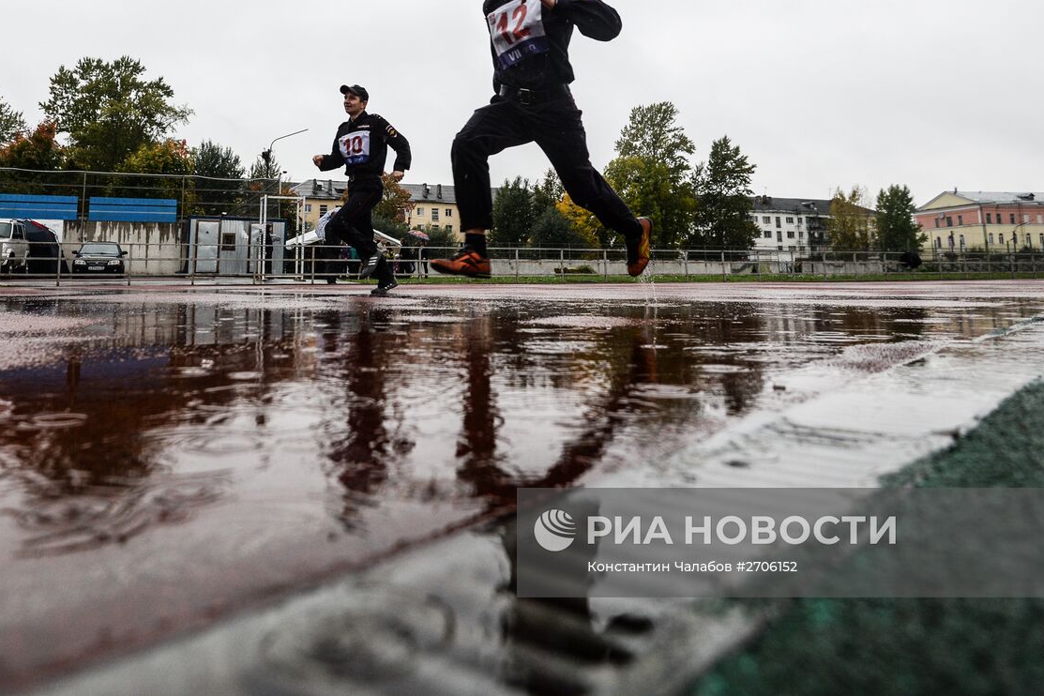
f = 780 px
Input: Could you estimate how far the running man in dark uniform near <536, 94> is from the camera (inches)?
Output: ~145.3 inches
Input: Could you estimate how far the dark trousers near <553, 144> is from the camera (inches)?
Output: ~146.6 inches
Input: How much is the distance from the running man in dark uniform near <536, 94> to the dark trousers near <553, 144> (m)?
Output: ~0.254 meters
